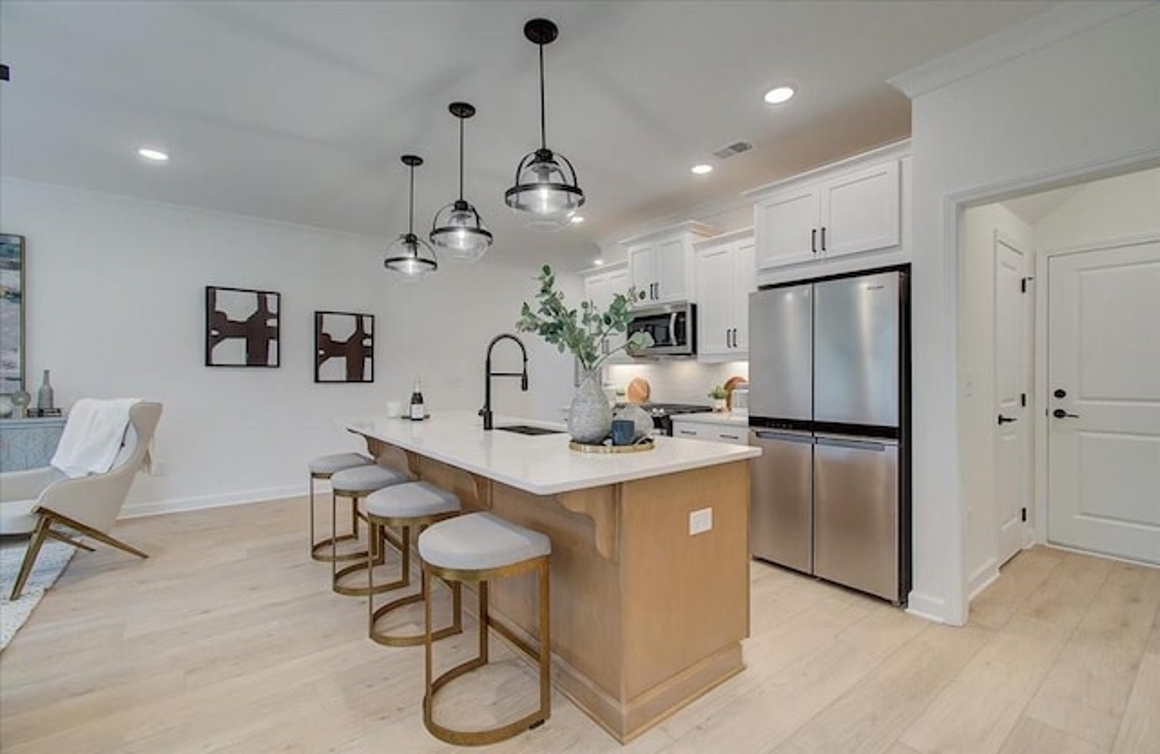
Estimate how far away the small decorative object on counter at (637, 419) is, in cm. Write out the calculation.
Endpoints: (616, 407), (651, 437)
Physical span ~ 19.3 cm
Apparent span = sqrt((651 - 616)**2 + (437 - 407)**2) = 46 px
Focal length ~ 530 px
Depth = focal length * physical span / apparent span = 530 * 19.3 / 46 = 222.4 cm
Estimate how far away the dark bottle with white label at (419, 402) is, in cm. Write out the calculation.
Endpoints: (414, 378), (419, 421)
Physical span ~ 28.2 cm
Apparent span = sqrt((419 - 414)**2 + (421 - 378)**2) = 43 px
Depth = focal length * physical span / apparent span = 530 * 28.2 / 43 = 347.6 cm
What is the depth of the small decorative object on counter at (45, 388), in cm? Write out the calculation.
Endpoints: (44, 369), (46, 411)
Physical span ~ 32.5 cm
Apparent span = sqrt((46 - 44)**2 + (411 - 369)**2) = 42 px
Depth = focal length * physical span / apparent span = 530 * 32.5 / 42 = 410.1 cm
